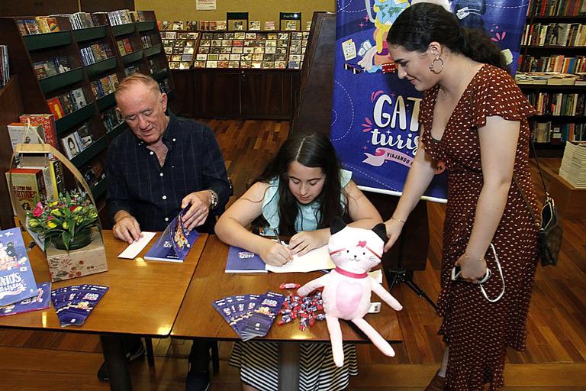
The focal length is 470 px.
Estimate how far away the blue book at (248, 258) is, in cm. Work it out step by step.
Opposite edges: (225, 264), (265, 264)
Physical size ≈ 13.4 cm
Size in pixels = 265 - 225 = 40 px
Distance from the camera = focal length · physical size / size in pixels = 470 · 13.4 / 40 = 157.4 cm
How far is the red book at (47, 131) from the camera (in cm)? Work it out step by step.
Opposite edges: (19, 116), (58, 147)
Physical size ≈ 28.1 cm
Size in pixels = √((58 - 19)² + (147 - 116)²) = 50 px
Distance from the camera = focal length · physical size / size in pixels = 470 · 28.1 / 50 = 264.1 cm
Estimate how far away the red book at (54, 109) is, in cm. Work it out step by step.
Opposite edges: (51, 98), (59, 118)
Physical size ≈ 14.1 cm
Size in pixels = √((59 - 51)² + (118 - 98)²) = 22 px
Distance from the camera = focal length · physical size / size in pixels = 470 · 14.1 / 22 = 301.2 cm
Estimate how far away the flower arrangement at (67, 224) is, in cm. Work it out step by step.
Opposite edges: (26, 220), (98, 220)
Physical size ≈ 22.1 cm
Size in pixels = 98 - 26 = 72 px
Distance from the camera = focal length · physical size / size in pixels = 470 · 22.1 / 72 = 144.3 cm
